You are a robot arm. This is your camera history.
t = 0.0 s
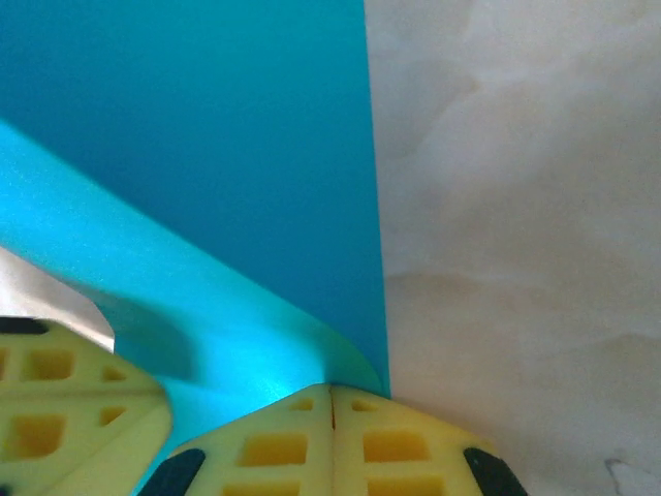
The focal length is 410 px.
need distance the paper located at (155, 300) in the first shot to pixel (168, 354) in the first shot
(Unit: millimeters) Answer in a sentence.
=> I'd say 20 mm.
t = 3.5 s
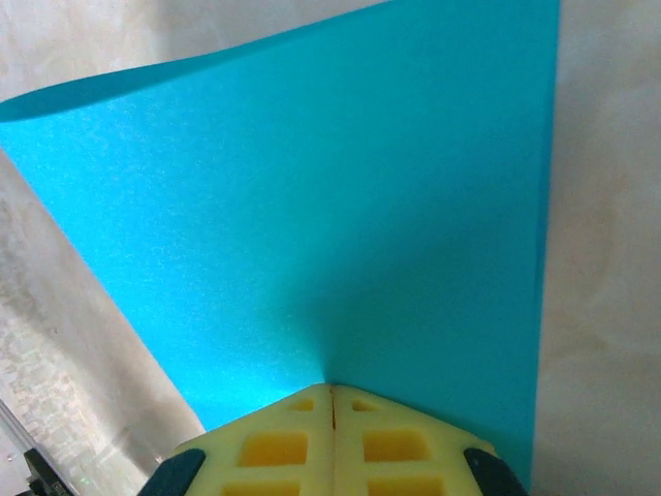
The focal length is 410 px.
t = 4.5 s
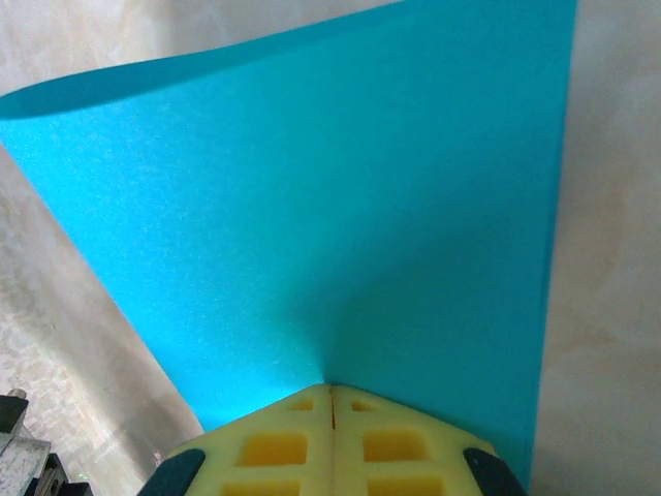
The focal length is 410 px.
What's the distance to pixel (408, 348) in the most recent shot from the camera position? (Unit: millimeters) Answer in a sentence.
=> It's roughly 76 mm from the lens.
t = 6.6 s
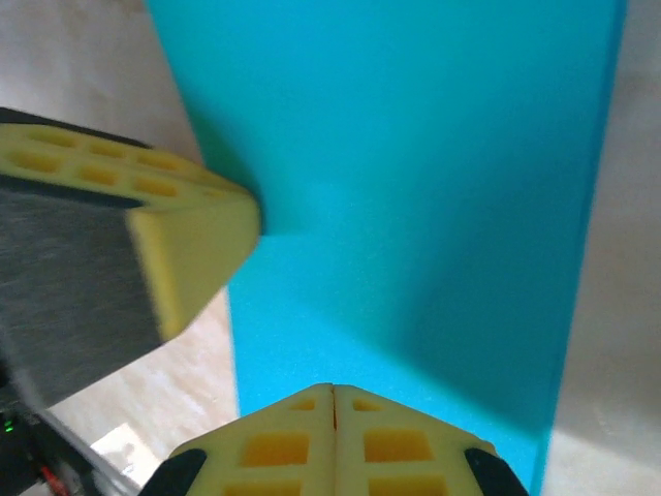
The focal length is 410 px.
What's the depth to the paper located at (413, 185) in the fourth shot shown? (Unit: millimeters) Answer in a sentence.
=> I'd estimate 89 mm.
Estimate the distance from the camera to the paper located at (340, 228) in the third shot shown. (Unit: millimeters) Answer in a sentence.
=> I'd say 74 mm.
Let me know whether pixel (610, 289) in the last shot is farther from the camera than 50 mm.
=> Yes
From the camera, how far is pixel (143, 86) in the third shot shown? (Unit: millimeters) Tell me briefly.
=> Somewhere near 87 mm.
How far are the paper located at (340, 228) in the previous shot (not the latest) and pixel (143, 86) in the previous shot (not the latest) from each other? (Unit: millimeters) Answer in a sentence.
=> It's about 54 mm.
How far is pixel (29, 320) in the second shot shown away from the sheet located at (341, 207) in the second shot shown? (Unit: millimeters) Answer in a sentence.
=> It's about 280 mm.
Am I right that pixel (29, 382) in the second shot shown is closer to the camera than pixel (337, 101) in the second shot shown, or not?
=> No
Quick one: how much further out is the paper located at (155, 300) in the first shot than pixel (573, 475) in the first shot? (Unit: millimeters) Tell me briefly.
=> Just about 46 mm.
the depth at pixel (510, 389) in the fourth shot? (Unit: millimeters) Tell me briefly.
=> Roughly 92 mm from the viewpoint.
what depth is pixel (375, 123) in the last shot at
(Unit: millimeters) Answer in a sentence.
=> It's 89 mm away.
